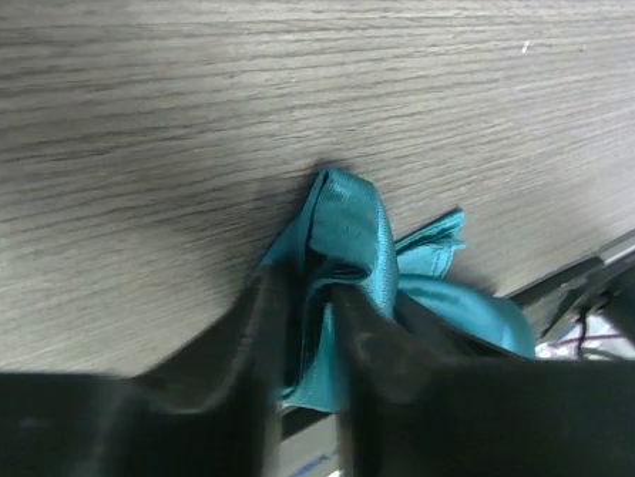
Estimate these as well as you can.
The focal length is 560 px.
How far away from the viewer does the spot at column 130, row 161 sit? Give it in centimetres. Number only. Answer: 10.3
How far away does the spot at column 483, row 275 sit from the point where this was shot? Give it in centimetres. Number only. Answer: 28.9
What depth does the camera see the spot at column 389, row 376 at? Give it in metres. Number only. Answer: 0.076
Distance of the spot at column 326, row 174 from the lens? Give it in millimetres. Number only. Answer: 140
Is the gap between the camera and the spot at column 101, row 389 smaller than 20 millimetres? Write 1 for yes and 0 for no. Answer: 0
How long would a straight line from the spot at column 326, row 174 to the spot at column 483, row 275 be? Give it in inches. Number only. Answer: 6.9
